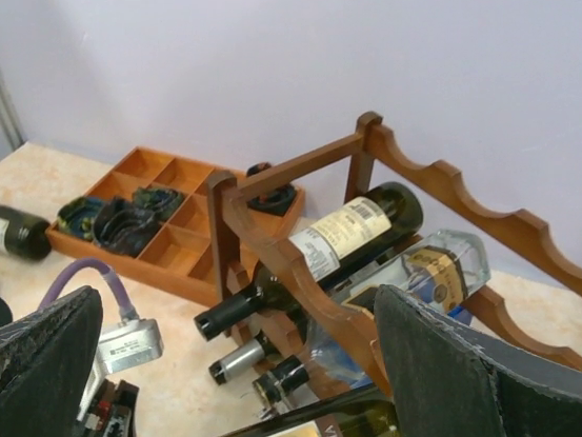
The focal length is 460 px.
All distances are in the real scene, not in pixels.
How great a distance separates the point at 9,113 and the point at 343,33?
73.4 cm

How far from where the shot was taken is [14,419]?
8.5 centimetres

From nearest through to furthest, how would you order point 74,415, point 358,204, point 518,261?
point 74,415 < point 358,204 < point 518,261

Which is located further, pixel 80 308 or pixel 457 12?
pixel 457 12

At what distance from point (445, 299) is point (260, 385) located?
206 millimetres

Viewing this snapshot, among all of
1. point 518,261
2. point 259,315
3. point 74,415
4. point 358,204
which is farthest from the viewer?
point 518,261

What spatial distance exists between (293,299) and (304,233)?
0.250ft

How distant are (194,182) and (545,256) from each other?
0.59 meters

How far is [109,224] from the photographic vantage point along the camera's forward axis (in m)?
0.68

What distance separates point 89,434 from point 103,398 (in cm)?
2.6

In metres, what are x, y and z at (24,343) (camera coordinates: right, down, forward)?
(-0.056, 0.026, 0.090)

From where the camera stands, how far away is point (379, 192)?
56.0 centimetres

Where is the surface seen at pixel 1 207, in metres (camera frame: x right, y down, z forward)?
(-0.463, -0.017, 0.686)

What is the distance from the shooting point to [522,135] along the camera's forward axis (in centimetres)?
62.2

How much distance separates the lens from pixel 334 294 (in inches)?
19.81

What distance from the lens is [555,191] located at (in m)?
0.66

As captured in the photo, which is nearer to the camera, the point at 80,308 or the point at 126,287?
the point at 80,308

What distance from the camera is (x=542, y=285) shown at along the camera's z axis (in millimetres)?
715

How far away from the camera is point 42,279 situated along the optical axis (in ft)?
2.22

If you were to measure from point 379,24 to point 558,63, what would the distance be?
0.21 m

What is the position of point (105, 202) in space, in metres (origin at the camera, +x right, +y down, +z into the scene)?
(-0.301, -0.026, 0.715)

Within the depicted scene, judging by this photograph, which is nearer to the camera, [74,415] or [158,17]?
[74,415]

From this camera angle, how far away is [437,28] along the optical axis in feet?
1.89
